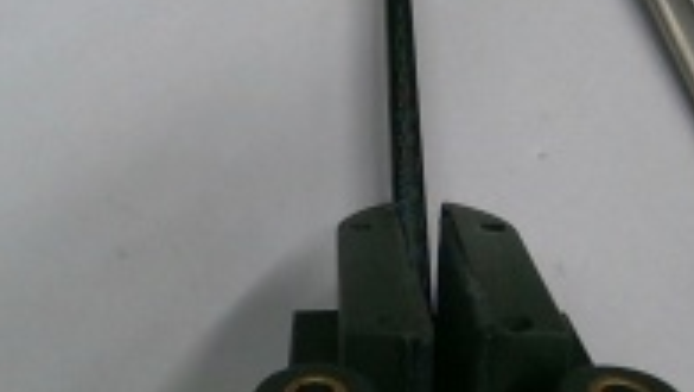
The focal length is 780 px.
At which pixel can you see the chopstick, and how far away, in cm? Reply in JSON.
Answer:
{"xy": [403, 62], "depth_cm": 14.3}

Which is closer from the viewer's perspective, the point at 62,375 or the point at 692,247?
the point at 62,375

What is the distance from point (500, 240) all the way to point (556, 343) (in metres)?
0.020

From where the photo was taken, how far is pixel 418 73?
0.476ft

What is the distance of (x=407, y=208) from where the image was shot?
123 mm

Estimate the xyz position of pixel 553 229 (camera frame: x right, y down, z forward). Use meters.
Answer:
(0.035, 0.006, 0.132)

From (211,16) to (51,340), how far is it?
0.218 ft

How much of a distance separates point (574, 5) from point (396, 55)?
4.1cm

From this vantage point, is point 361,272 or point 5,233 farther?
point 5,233

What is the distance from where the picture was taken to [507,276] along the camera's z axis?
0.084 m

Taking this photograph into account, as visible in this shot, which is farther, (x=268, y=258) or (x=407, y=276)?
(x=268, y=258)

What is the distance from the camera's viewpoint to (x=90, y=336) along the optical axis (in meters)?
0.115

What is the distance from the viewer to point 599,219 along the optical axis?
134 mm

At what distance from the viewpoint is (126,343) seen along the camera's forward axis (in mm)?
115

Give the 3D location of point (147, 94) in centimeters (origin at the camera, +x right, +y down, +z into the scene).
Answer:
(-3.5, -1.8, 13.6)

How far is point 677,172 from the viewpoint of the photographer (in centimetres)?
14.1

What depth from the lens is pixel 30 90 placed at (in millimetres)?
134

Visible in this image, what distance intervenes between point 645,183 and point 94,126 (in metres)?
0.097
